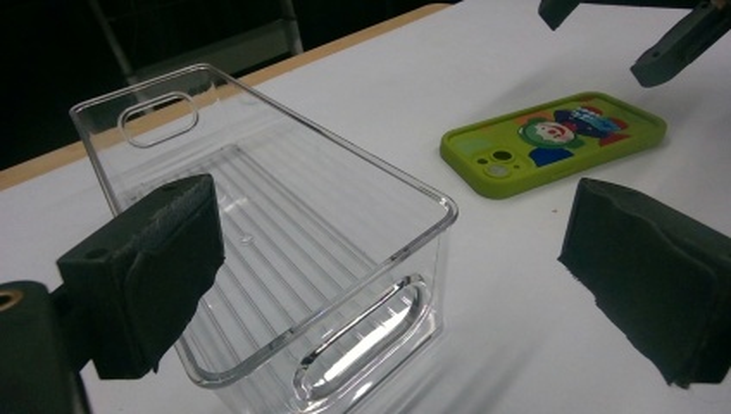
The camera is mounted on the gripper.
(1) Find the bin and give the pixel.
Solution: (259, 214)
